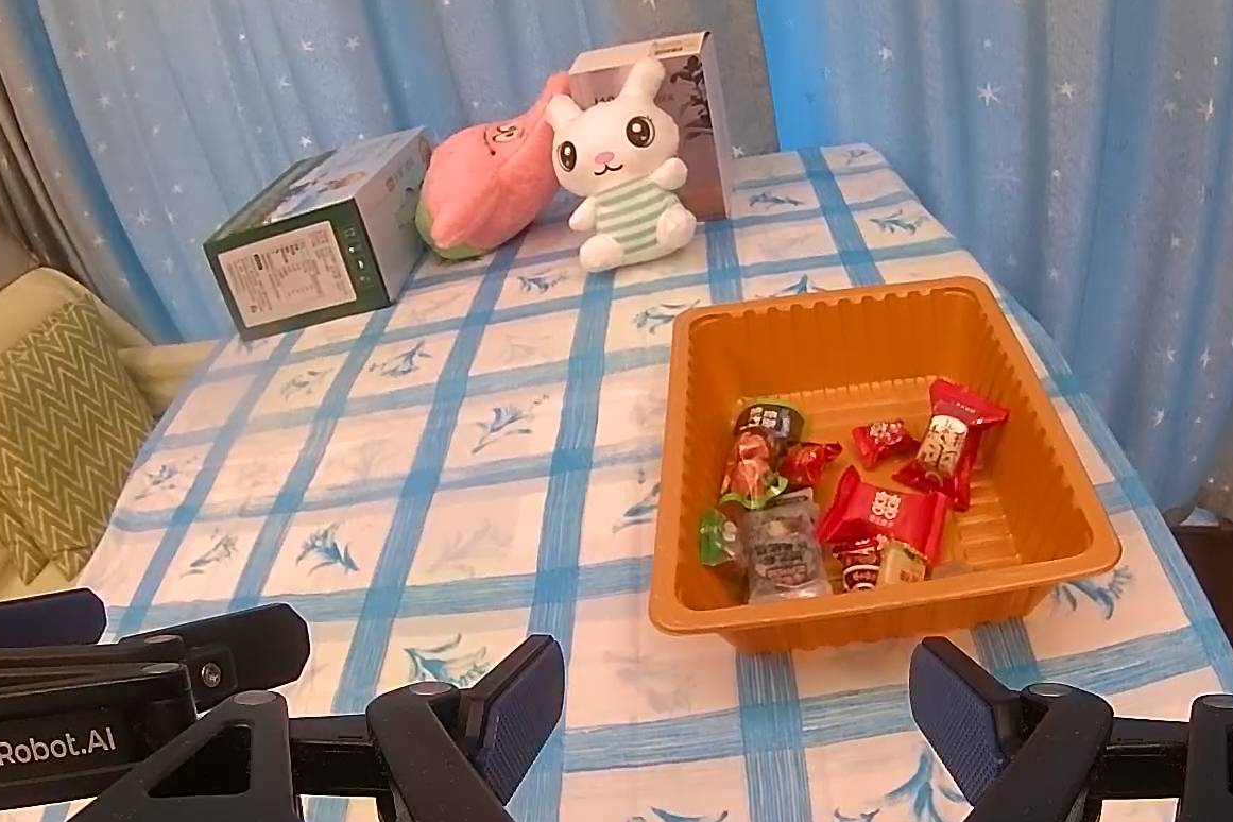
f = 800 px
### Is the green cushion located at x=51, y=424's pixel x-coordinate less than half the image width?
Yes

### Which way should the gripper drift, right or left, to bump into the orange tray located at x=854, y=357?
Right

